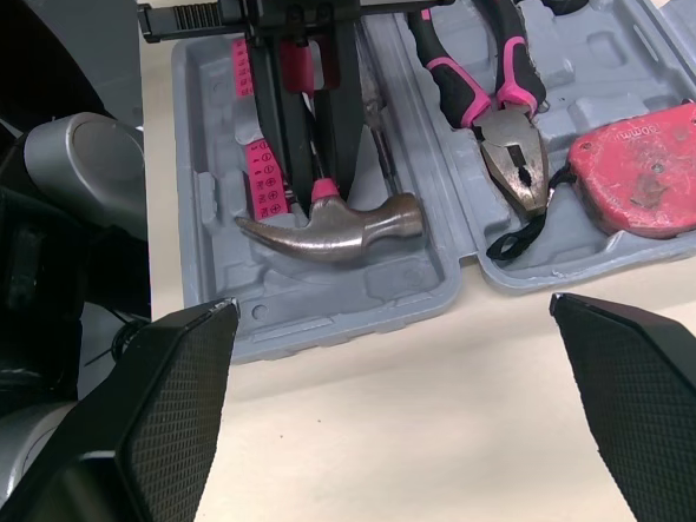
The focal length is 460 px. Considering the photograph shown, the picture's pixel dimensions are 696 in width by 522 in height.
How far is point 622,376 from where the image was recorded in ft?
0.244

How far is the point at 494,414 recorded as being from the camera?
0.180 m

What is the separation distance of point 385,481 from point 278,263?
0.101 meters

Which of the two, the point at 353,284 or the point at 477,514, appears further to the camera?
the point at 353,284

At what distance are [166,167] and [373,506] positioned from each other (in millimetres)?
199

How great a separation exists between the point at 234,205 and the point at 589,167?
0.161 m

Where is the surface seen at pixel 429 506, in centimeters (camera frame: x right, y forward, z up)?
(3.1, 17.2, -9.2)

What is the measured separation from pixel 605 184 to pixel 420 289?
0.289 feet

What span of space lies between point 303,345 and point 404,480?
0.065m

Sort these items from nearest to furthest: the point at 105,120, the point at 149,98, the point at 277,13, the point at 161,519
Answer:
the point at 161,519
the point at 277,13
the point at 149,98
the point at 105,120

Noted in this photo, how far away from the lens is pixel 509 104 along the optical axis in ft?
0.720

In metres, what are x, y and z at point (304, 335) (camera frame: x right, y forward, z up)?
(-0.018, 0.191, -0.031)

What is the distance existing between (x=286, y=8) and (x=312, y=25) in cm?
1.1

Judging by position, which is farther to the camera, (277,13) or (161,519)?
(277,13)

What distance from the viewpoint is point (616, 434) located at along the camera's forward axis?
0.254 ft

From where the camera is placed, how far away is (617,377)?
7.6 cm

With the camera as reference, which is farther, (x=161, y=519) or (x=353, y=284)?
(x=353, y=284)

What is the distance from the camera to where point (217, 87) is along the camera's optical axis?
26.5 centimetres

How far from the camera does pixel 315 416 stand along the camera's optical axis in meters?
0.190

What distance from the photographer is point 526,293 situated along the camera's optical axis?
0.194m

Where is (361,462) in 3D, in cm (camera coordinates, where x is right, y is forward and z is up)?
(0.5, 18.1, -7.9)

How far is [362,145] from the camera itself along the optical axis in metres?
0.224

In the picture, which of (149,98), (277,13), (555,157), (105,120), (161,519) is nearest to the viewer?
(161,519)
